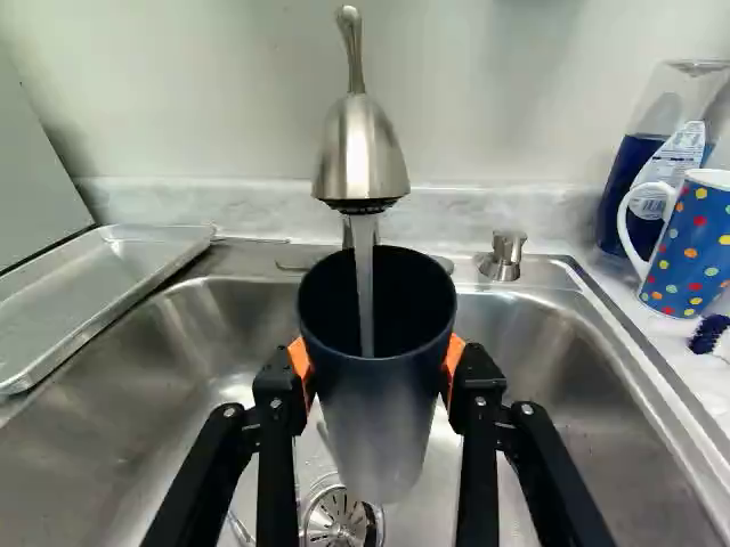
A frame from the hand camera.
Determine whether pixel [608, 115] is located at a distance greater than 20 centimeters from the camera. Yes.
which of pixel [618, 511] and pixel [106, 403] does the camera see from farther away Pixel [106, 403].
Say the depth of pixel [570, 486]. About 9.0 centimeters.
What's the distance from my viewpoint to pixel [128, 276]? About 40.2 centimeters.
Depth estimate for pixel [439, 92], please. About 36.4 centimeters.
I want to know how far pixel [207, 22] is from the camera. About 34.2 centimeters.
